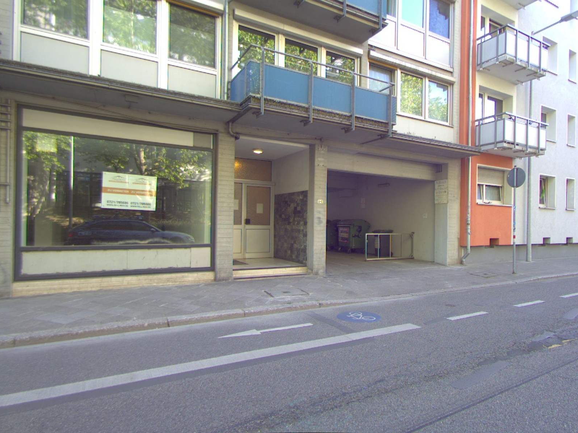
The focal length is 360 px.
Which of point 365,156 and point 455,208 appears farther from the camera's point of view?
point 455,208

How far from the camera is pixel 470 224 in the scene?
12.1 metres

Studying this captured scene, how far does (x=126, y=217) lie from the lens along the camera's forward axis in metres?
20.3

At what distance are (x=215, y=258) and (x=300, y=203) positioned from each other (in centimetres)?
285

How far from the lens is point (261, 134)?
8793 mm

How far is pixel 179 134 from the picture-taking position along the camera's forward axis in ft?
26.3

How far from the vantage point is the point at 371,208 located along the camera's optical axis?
50.8 ft

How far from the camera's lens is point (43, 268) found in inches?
273

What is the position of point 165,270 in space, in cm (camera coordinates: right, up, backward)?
(-266, -112, -790)

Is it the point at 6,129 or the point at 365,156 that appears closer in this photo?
the point at 6,129

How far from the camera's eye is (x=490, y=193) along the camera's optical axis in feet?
44.8

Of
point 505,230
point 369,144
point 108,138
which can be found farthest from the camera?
point 505,230

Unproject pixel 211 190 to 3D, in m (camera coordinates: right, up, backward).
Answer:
(-1.78, 0.58, -8.39)

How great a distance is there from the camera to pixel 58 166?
12210 millimetres

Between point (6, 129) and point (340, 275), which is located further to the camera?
point (340, 275)

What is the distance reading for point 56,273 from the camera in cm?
705

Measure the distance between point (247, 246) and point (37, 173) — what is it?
6.58 meters

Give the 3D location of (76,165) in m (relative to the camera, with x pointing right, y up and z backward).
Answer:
(-8.32, 1.95, -14.60)

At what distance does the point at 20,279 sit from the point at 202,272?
3229 mm

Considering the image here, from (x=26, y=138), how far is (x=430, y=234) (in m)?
11.7

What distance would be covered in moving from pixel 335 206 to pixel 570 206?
10637 millimetres

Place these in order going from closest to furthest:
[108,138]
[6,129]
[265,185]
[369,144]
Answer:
[6,129], [108,138], [369,144], [265,185]

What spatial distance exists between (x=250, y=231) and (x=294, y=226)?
187 centimetres
